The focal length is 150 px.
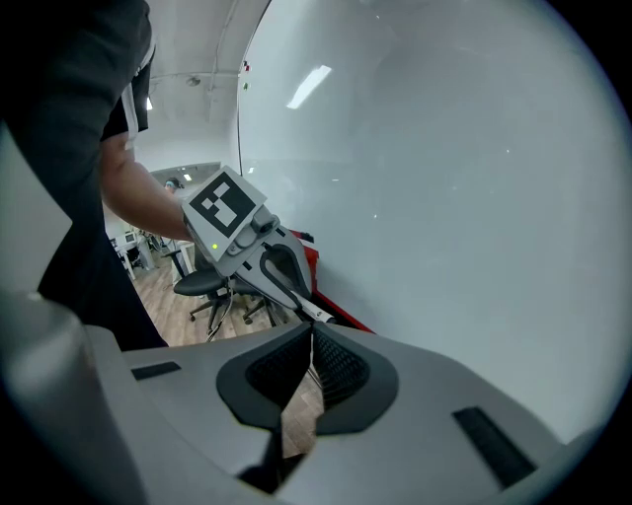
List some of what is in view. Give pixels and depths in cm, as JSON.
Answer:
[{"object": "marker", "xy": [314, 314], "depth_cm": 18.0}]

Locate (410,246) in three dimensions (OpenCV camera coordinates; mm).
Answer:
(75, -4, 106)

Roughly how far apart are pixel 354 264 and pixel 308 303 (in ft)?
0.28

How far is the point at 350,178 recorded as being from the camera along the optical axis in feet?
0.45

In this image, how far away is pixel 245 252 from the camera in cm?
17.4

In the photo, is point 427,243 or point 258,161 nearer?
point 427,243

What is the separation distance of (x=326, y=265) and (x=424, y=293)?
133mm

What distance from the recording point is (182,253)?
4.668 ft

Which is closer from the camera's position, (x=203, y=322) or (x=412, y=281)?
(x=412, y=281)

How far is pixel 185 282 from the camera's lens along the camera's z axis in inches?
44.22

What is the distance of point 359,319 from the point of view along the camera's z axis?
176mm

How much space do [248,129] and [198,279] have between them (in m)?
1.35

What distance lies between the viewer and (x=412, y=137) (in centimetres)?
7.9

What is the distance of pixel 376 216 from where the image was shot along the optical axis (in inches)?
4.94

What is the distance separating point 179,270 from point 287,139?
1.74 meters

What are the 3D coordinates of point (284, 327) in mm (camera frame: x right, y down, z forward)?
(-21, 53, 96)

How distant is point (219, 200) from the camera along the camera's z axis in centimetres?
13.2

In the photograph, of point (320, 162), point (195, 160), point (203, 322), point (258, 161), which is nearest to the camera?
point (320, 162)
